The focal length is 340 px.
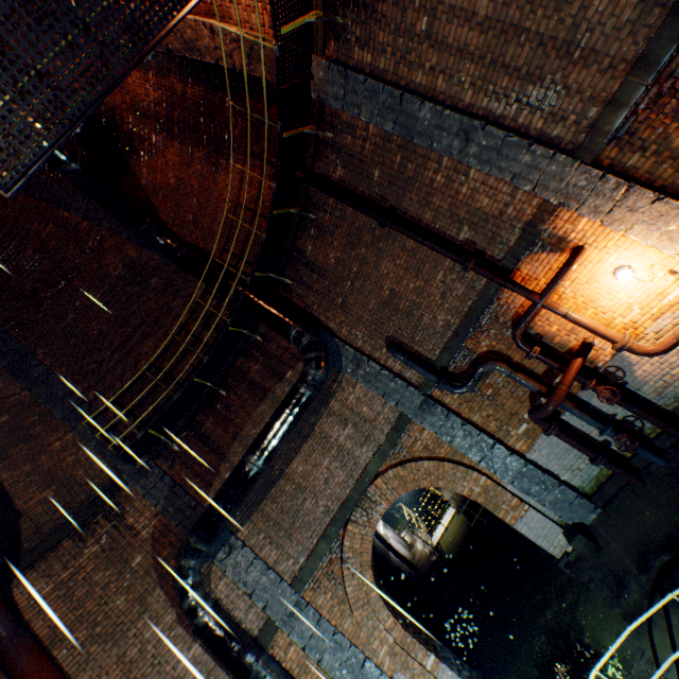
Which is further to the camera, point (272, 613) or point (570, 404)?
point (272, 613)

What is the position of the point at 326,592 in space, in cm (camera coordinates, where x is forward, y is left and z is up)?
(783, 31, -584)

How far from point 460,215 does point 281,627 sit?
938 cm

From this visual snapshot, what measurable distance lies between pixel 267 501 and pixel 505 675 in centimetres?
663

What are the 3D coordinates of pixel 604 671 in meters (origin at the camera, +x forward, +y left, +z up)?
(5.86, -4.57, -5.72)

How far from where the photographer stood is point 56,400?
896cm

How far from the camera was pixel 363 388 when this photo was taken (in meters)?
8.91

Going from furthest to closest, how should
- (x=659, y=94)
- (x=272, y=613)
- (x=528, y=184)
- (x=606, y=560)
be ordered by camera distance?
(x=272, y=613)
(x=606, y=560)
(x=528, y=184)
(x=659, y=94)

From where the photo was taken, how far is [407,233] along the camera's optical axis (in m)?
7.08

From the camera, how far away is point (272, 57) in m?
6.74

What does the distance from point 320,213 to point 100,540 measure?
9.26m

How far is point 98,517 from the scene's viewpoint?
8094mm

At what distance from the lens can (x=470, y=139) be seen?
5.70 metres

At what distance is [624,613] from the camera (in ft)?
19.4

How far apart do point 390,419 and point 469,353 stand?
2.56 metres

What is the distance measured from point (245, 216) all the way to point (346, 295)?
359 cm

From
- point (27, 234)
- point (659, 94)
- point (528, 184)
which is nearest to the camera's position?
point (659, 94)

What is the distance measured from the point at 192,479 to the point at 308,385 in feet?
13.7

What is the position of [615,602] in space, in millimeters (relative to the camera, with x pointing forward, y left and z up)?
(6055, -4929, -4683)

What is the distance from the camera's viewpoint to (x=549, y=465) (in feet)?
24.9

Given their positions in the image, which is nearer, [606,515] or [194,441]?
[606,515]

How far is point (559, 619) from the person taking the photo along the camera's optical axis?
24.3ft

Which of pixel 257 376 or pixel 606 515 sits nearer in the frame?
pixel 606 515
